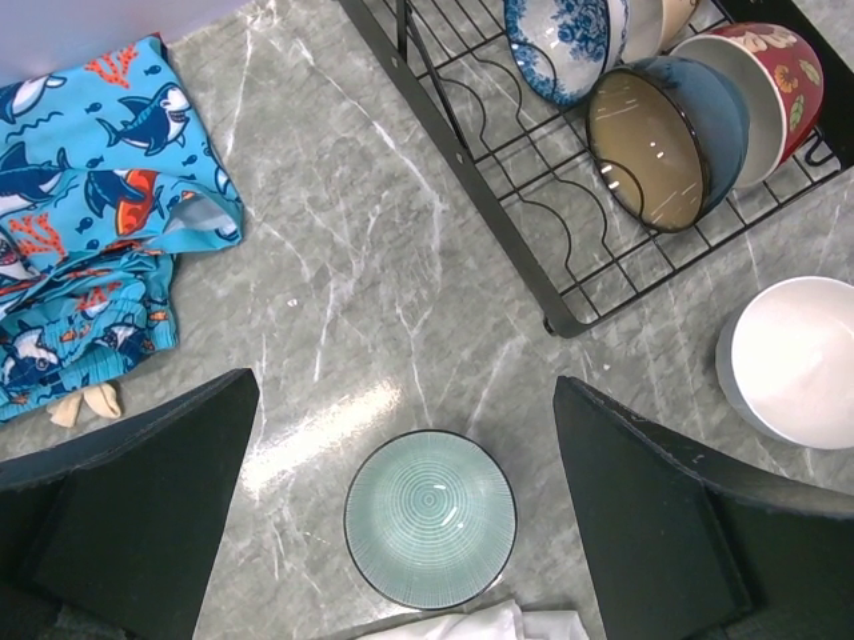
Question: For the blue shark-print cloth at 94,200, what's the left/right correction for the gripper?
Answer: That's 10.3 in left.

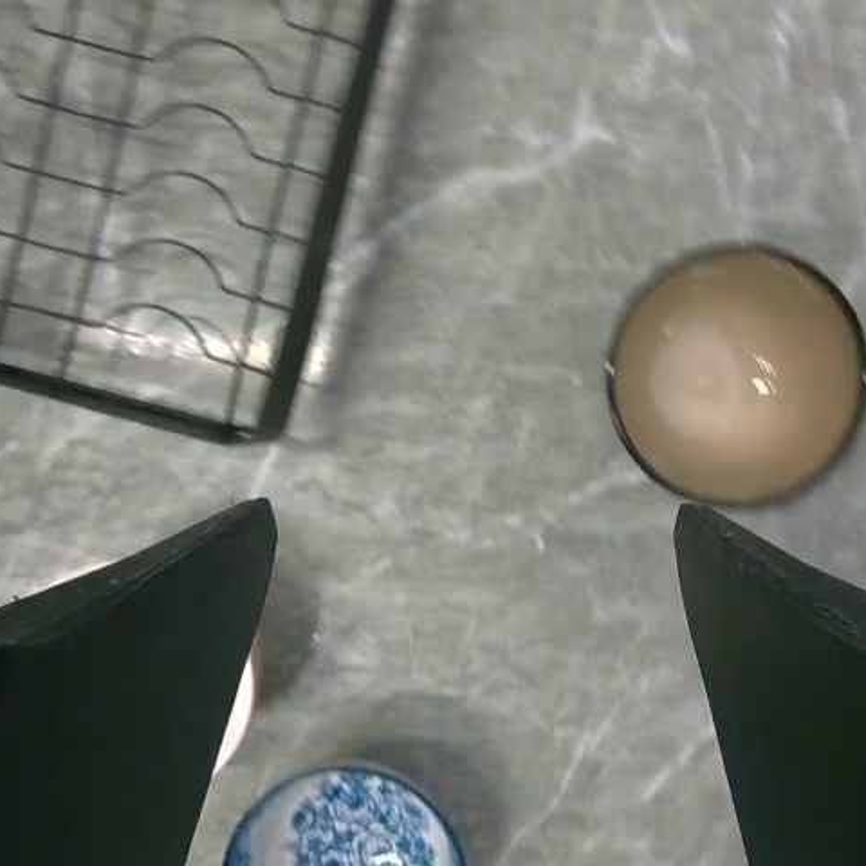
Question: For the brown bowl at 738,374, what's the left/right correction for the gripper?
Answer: That's 5.1 in right.

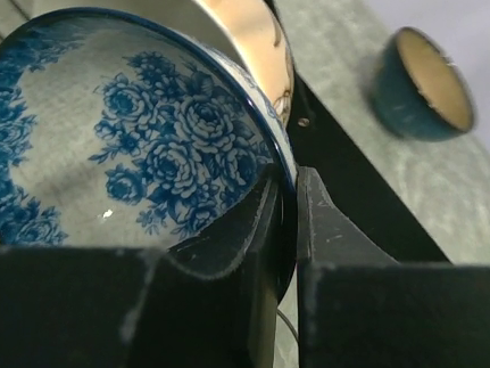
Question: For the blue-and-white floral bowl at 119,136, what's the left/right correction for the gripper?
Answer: That's 2.6 in left.

